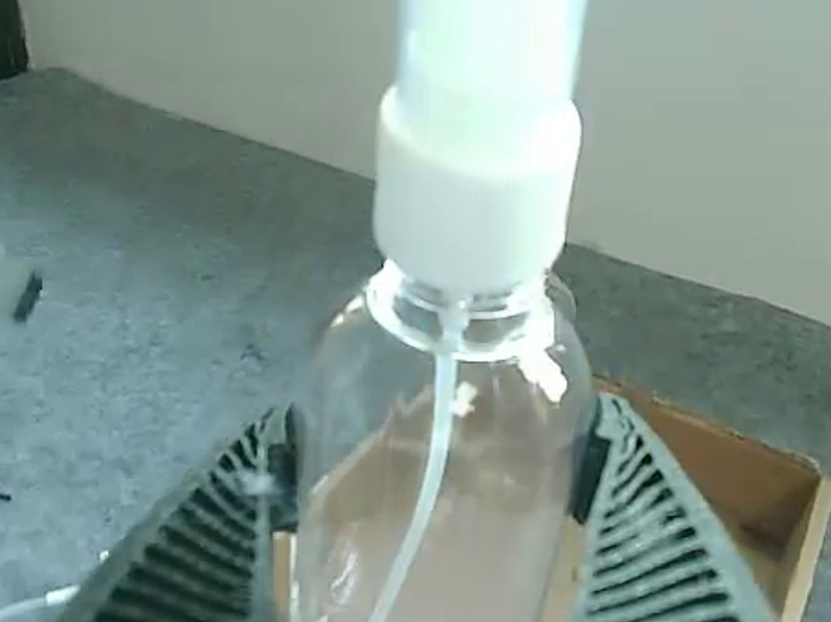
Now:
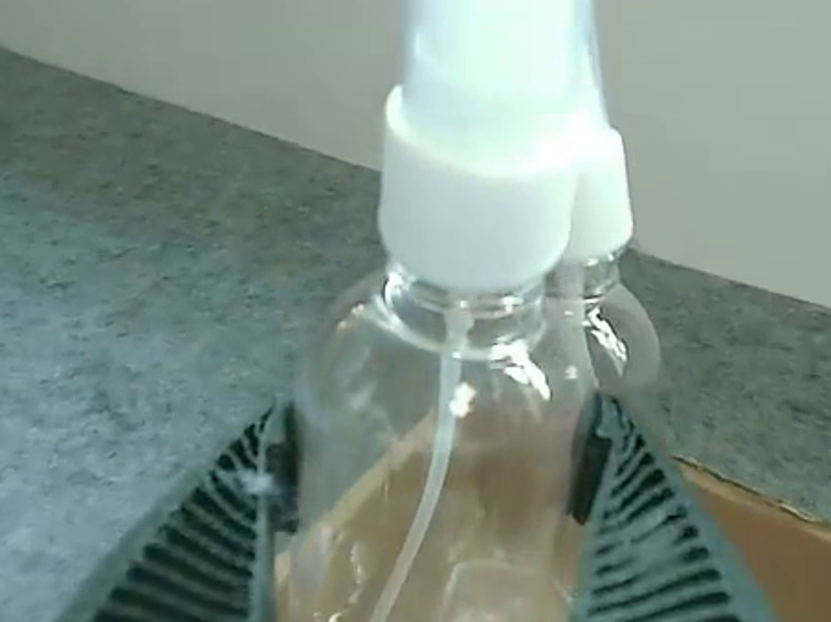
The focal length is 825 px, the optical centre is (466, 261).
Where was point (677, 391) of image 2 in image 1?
[614, 345]
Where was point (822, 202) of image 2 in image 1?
[718, 220]
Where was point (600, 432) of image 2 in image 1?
on the gripper
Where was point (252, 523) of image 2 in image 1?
on the gripper
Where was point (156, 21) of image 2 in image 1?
[243, 79]
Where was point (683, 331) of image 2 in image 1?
[622, 307]
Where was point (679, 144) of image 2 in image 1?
[623, 178]
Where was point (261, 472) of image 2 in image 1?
on the gripper
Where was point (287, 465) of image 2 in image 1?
on the gripper
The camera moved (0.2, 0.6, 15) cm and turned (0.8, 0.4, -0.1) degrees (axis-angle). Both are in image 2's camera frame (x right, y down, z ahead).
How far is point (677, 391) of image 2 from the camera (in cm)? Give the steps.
Same point in image 1: (614, 345)
Lens distortion: small
Corrected for the turn = (614, 345) rotated by (-0.8, -0.4, 0.1) degrees = (608, 357)
Shift in x = 608 − 677 = -69 px
Pixels from centre = 608 − 466 = 142 px
Depth = (focal length × move right − pixels from centre × move ahead) / shift = (825 × 0.2 − 142 × 15) / (-69) = (165 − 2130) / (-69) = -1965 / (-69) = 28.5 cm
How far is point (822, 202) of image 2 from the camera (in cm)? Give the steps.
Same point in image 1: (718, 220)
Lens distortion: small
Corrected for the turn = (718, 220) rotated by (-0.8, -0.4, 0.1) degrees = (712, 232)
Shift in x = 712 − 822 = -110 px
Pixels from centre = 712 − 466 = 246 px
Depth = (focal length × move right − pixels from centre × move ahead) / shift = (825 × 0.2 − 246 × 15) / (-110) = (165 − 3690) / (-110) = -3525 / (-110) = 32.0 cm
